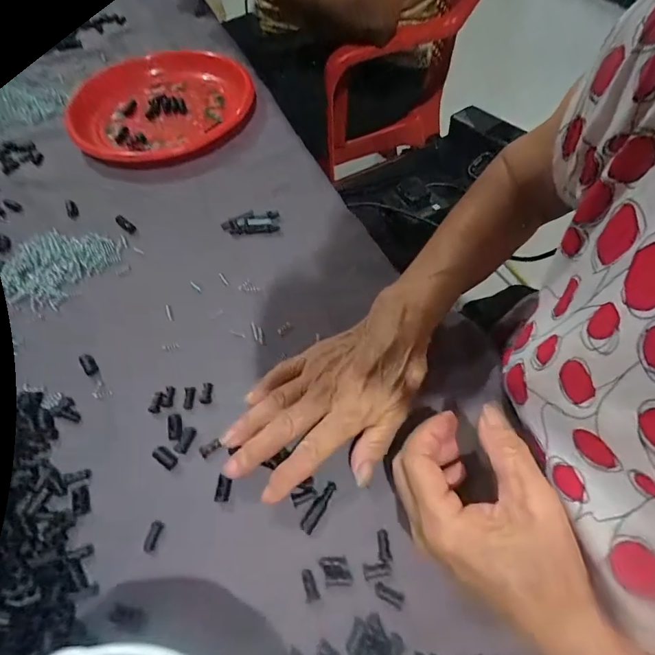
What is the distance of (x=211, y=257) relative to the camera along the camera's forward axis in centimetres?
40.1

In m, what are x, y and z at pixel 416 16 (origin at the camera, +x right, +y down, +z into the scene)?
(0.137, -0.478, 0.643)

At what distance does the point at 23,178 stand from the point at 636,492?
24.00 inches

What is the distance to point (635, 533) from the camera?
20.4 cm

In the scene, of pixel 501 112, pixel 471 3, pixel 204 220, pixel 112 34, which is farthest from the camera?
pixel 501 112

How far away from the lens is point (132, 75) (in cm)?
52.6

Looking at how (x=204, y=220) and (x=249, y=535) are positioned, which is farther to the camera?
(x=204, y=220)

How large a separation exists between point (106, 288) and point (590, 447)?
15.64 inches

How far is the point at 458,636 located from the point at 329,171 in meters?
0.748

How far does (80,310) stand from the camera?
37.6 centimetres

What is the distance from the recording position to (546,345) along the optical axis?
251mm

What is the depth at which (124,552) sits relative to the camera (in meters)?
0.276

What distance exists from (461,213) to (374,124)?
503 millimetres

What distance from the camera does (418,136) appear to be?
83.1 centimetres

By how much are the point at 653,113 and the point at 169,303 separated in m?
0.355

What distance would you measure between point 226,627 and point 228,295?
248 millimetres

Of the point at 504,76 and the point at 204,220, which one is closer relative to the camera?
the point at 204,220

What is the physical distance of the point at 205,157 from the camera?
466 mm

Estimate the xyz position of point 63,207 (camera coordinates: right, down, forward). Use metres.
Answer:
(-0.280, -0.128, 0.444)

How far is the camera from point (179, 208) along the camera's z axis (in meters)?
0.435

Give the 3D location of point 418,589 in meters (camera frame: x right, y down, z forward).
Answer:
(0.055, 0.158, 0.252)

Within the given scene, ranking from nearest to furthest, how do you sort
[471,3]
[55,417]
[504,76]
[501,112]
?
[55,417]
[471,3]
[504,76]
[501,112]

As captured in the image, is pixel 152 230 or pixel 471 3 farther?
pixel 471 3
